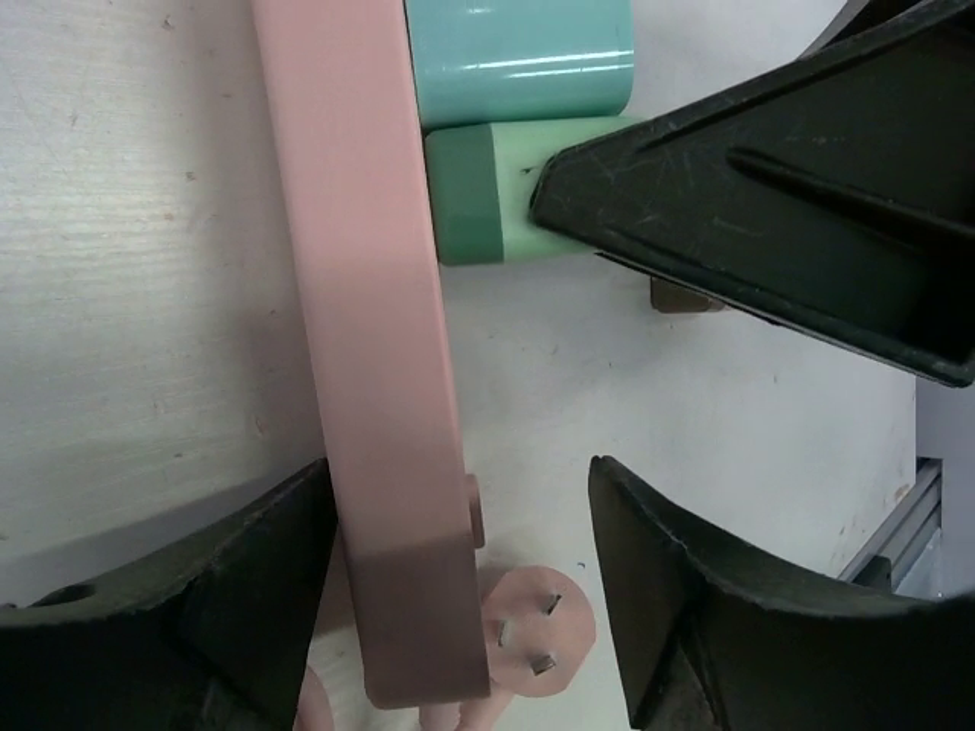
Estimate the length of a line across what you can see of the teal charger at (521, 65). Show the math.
Actual size ≈ 4.4 cm
Edge pixels: (413, 65), (632, 65)
Size in the image = 632 − 413 = 219 px
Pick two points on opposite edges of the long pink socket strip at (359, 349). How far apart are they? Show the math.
Actual size ≈ 2.5 cm
Edge pixels: (312, 357), (444, 336)
Size in the image = √((444 − 312)² + (357 − 336)²) = 134 px
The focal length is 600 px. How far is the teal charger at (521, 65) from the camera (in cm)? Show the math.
Depth = focal length × actual size / size in the image = 600 × 4.4 / 219 = 12.1 cm
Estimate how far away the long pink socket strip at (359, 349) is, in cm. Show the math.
Depth = focal length × actual size / size in the image = 600 × 2.5 / 134 = 11.2 cm
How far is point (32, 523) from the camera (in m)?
0.111
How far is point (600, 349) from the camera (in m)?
0.224
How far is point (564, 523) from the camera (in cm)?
21.4
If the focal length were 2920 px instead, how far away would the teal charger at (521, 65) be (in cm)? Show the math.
Depth = focal length × actual size / size in the image = 2920 × 4.4 / 219 = 58.7 cm
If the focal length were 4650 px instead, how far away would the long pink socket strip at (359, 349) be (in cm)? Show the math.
Depth = focal length × actual size / size in the image = 4650 × 2.5 / 134 = 86.8 cm
